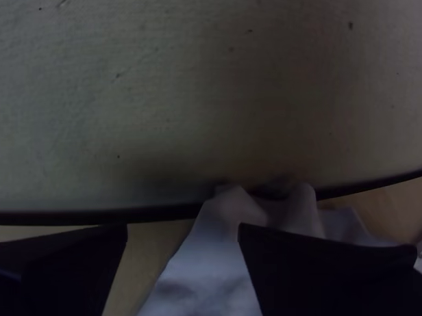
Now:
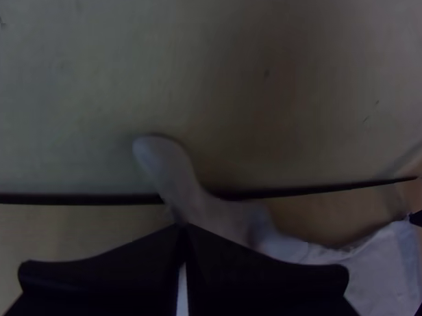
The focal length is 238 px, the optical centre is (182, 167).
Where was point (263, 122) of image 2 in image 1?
[345, 90]
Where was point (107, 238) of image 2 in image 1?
[138, 269]
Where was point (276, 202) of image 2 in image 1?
[343, 202]
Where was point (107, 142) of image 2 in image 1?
[131, 128]
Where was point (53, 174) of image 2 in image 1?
[58, 185]
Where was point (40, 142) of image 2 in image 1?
[30, 136]
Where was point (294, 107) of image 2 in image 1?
[377, 70]
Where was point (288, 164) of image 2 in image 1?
[359, 152]
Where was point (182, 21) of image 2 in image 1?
out of view
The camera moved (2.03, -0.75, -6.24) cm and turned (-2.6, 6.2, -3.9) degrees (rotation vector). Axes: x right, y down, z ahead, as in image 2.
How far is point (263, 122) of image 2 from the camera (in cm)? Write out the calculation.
In image 1: (345, 90)
Lens distortion: too large to triangulate
Depth: about 17.7 cm
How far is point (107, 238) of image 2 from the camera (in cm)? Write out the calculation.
In image 1: (138, 269)
Lens distortion: too large to triangulate
Depth: about 20.9 cm
